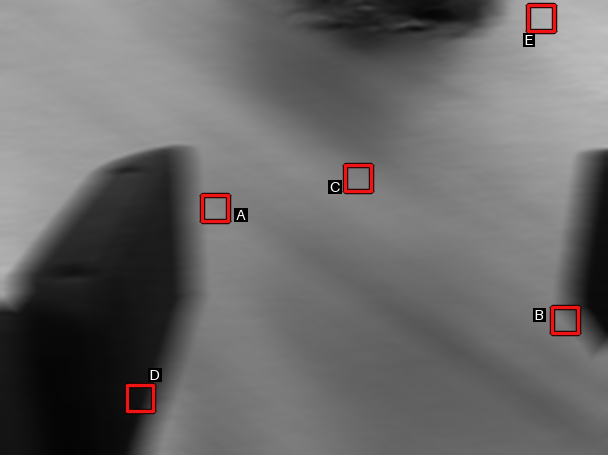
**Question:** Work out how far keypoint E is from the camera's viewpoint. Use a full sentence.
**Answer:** The distance from the camera to keypoint E is 0.132 meters.

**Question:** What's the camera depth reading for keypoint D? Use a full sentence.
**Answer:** The image puts keypoint D at a depth of 0.078 meters.

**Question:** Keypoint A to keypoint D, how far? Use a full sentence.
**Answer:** The segment joining keypoint A and keypoint D has a length of 0.056 meters.

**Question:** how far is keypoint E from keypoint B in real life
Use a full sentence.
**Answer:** The 3D distance between keypoint B and keypoint E comes to 0.055 meters.

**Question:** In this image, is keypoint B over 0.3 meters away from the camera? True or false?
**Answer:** False

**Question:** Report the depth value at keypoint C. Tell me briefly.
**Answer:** The camera is separated from keypoint C by 0.131 meters.

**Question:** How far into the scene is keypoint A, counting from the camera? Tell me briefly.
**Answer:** From the lens, keypoint A is about 0.130 meters away.

